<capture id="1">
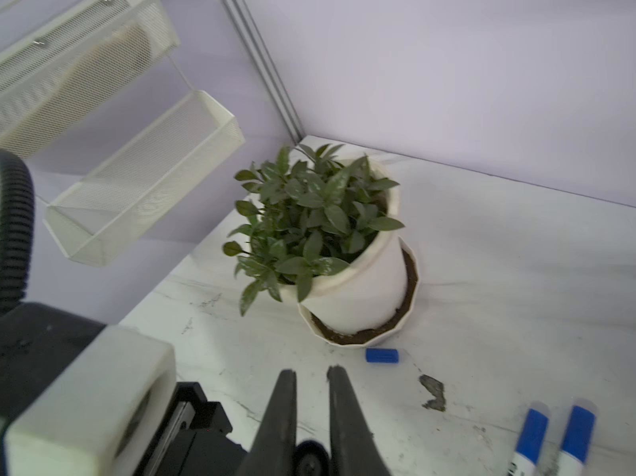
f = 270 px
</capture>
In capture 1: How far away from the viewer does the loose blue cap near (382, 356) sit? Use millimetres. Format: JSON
{"answer_mm": 295}

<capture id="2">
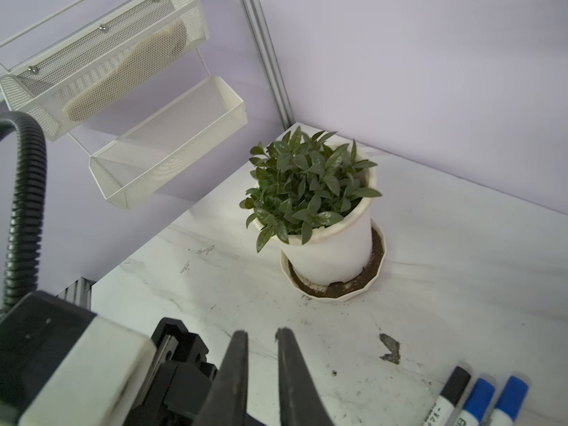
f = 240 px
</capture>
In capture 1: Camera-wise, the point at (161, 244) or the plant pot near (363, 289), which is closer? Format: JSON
{"answer": "plant pot near (363, 289)"}

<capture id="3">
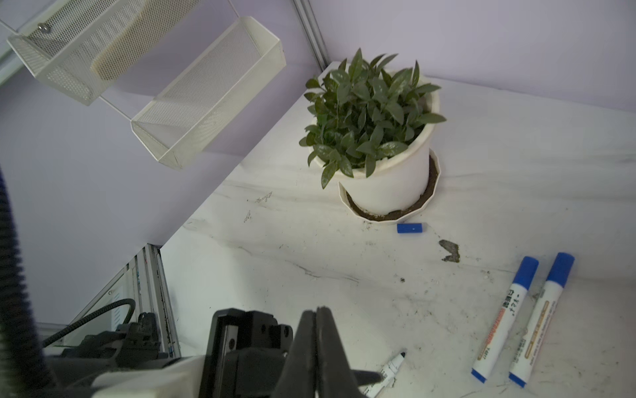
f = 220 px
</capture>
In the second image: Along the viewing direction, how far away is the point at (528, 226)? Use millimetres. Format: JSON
{"answer_mm": 338}

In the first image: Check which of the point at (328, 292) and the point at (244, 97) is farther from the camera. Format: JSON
{"answer": "point at (244, 97)"}

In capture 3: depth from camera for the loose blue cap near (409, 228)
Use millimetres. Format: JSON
{"answer_mm": 325}

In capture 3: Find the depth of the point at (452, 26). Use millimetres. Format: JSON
{"answer_mm": 371}

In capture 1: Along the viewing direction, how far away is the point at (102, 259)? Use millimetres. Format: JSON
{"answer_mm": 426}

